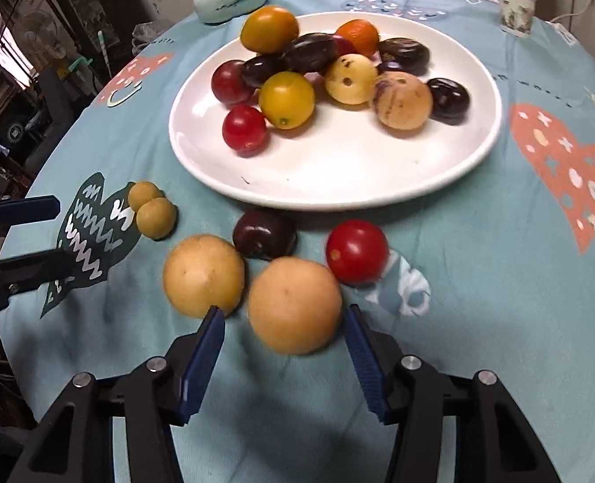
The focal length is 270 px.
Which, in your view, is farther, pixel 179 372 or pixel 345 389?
pixel 345 389

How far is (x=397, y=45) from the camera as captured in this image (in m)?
0.171

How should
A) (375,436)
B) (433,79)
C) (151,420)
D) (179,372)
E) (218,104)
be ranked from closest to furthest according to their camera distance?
(151,420) → (179,372) → (375,436) → (433,79) → (218,104)

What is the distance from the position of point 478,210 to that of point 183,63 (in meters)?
0.368

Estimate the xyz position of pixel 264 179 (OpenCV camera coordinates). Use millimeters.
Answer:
(-20, -38, 164)

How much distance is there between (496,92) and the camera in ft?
0.422

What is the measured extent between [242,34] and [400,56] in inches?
4.84

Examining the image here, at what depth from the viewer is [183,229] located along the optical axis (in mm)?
168

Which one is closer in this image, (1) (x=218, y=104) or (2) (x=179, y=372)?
(2) (x=179, y=372)

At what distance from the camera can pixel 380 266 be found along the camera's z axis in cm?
12.1

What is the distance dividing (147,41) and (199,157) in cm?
110.9

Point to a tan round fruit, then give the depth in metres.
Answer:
(295, 305), 0.107 metres

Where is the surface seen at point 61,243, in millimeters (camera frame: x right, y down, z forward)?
(-235, 2, 196)

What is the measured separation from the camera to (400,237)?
0.139 m

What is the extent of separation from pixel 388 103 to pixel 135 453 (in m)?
0.186

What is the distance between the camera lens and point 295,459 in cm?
10.0

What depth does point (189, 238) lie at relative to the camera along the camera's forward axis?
5.23 inches

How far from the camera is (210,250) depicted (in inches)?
4.97
